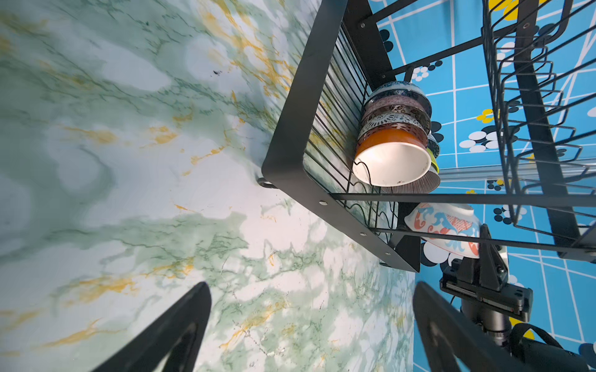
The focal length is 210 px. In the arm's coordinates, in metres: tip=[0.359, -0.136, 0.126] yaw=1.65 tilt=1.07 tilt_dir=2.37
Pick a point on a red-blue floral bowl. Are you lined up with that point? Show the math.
Red-blue floral bowl: at (441, 225)
Spot straight below the gripper: (191, 260)
Error right in the image ~ 0.296 m
Error up in the image ~ 0.013 m
Image right, in the arm's axes = (cos(yaw), sin(yaw)) = (cos(1.65), sin(1.65)) = (-0.079, 0.997)
Image up, in the arm's axes = (-sin(yaw), cos(yaw)) = (-0.997, -0.079)
Move = error right * image right + error up * image up = 0.296 * (-0.079, 0.997) + 0.013 * (-0.997, -0.079) = (-0.036, 0.294) m
New position = tip + move = (0.359, -0.136) + (-0.036, 0.294) = (0.323, 0.158) m
Distance to move = sqrt((-0.036)**2 + 0.294**2) = 0.296 m
Lined up (within 0.02 m)? 0.296 >= 0.02, so no
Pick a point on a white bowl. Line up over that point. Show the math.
White bowl: at (392, 164)
Spot straight below the gripper: (191, 260)
Error right in the image ~ 0.304 m
Error up in the image ~ 0.110 m
Image right, in the arm's axes = (cos(yaw), sin(yaw)) = (cos(1.65), sin(1.65)) = (-0.079, 0.997)
Image up, in the arm's axes = (-sin(yaw), cos(yaw)) = (-0.997, -0.079)
Move = error right * image right + error up * image up = 0.304 * (-0.079, 0.997) + 0.110 * (-0.997, -0.079) = (-0.134, 0.294) m
New position = tip + move = (0.359, -0.136) + (-0.134, 0.294) = (0.225, 0.158) m
Distance to move = sqrt((-0.134)**2 + 0.294**2) = 0.323 m
Lined up to begin with (within 0.02 m)? 0.323 >= 0.02, so no
